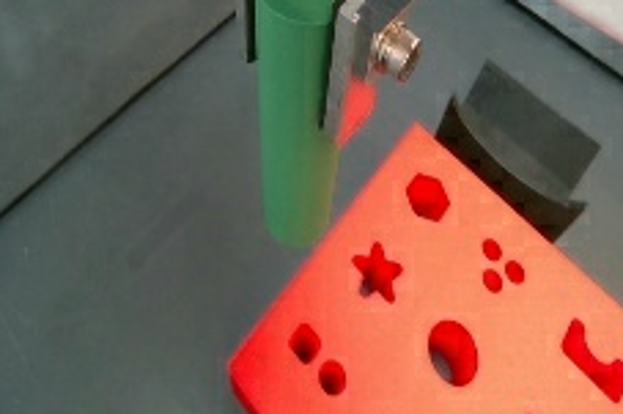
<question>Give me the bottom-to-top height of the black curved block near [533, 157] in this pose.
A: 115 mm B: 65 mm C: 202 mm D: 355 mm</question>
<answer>B</answer>
